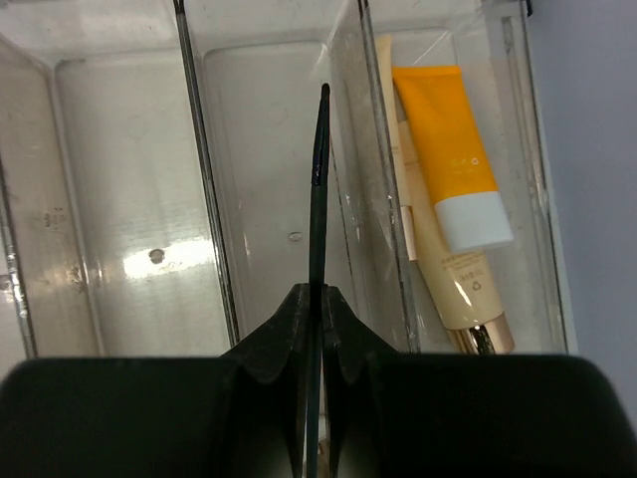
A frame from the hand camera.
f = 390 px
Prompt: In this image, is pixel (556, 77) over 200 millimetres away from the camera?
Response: yes

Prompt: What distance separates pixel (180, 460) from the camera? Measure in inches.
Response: Depth: 1.3 inches.

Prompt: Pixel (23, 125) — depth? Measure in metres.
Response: Pixel (23, 125) sits about 0.185 metres away.

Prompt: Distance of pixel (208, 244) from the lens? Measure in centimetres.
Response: I'd estimate 22.2 centimetres.

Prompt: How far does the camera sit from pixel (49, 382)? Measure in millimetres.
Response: 33 millimetres.

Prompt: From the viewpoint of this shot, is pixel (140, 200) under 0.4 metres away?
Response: yes

